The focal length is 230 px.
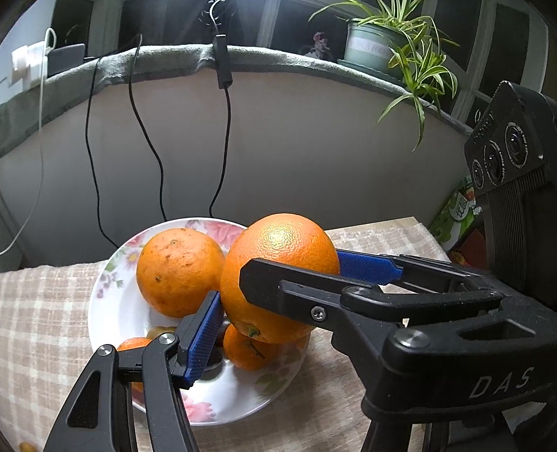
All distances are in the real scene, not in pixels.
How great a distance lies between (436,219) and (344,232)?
1.842 feet

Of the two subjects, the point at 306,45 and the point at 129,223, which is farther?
the point at 306,45

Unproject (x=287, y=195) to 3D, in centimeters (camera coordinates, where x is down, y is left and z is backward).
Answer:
(-5.4, -1.5, -39.0)

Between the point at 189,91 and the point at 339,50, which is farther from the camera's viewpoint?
the point at 339,50

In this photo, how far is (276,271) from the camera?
8.0cm

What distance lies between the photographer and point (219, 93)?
0.782ft

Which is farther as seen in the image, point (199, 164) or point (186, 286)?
point (199, 164)

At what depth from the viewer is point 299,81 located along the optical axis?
0.26 meters

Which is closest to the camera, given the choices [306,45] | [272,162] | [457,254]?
[272,162]

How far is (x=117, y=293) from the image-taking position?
5.79 inches

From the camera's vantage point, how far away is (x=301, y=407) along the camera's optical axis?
0.13m

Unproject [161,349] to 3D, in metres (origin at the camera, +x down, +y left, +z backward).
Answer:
(0.044, 0.043, -0.065)

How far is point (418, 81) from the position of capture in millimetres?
194

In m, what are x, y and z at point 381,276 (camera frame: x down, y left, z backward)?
(0.031, -0.065, -0.129)

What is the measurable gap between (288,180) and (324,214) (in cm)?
12.8

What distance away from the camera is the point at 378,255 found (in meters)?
0.13

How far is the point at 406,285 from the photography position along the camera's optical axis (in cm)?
12.1

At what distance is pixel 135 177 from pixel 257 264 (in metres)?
0.29

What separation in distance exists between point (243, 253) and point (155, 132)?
0.792 ft

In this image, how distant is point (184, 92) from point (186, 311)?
242mm

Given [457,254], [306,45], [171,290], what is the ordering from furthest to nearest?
1. [306,45]
2. [457,254]
3. [171,290]

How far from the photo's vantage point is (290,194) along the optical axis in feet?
1.28

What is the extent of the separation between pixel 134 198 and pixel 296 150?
0.26 metres
